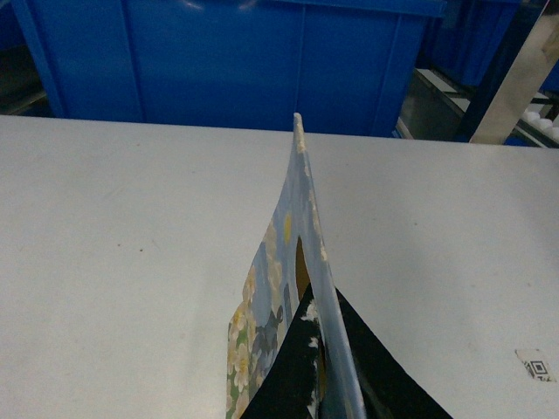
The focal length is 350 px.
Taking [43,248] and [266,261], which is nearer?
[266,261]

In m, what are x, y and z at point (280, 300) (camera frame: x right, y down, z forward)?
(-0.003, 0.031, 0.131)

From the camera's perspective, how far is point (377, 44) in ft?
1.243

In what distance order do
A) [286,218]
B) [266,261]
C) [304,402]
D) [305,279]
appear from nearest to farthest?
[304,402]
[305,279]
[286,218]
[266,261]

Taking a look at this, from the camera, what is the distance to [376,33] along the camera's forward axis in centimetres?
37.2

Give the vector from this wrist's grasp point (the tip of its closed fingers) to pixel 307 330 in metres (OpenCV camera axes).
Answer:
(-0.005, 0.002, -0.023)

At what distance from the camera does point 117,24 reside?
368 millimetres

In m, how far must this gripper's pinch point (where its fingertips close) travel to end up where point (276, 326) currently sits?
0.040

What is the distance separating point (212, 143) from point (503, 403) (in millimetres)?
313

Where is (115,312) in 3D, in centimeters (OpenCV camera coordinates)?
(-11.3, 6.2, 22.9)

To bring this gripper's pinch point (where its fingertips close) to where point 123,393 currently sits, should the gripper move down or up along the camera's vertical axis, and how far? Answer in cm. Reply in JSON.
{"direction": "down", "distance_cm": 7.7}

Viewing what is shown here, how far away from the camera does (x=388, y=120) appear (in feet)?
1.431

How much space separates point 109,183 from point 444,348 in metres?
0.296

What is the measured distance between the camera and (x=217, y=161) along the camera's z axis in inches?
13.35

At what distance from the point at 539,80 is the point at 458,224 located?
0.165 metres

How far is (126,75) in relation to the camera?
401 mm

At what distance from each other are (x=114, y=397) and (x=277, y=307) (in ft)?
0.422

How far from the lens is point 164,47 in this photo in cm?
38.4

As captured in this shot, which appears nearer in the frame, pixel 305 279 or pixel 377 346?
pixel 377 346

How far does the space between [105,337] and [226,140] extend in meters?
0.216

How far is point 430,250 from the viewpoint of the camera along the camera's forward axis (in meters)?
0.282

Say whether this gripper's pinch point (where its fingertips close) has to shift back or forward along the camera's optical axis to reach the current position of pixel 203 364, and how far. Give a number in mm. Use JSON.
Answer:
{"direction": "forward", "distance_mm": 111}

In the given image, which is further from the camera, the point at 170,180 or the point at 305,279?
the point at 170,180

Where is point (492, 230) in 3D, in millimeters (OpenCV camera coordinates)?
(175, 10, 300)

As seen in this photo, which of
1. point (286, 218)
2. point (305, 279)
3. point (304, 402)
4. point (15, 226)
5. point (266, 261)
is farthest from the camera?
point (15, 226)

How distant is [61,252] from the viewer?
0.258 meters

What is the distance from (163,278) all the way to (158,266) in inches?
0.47
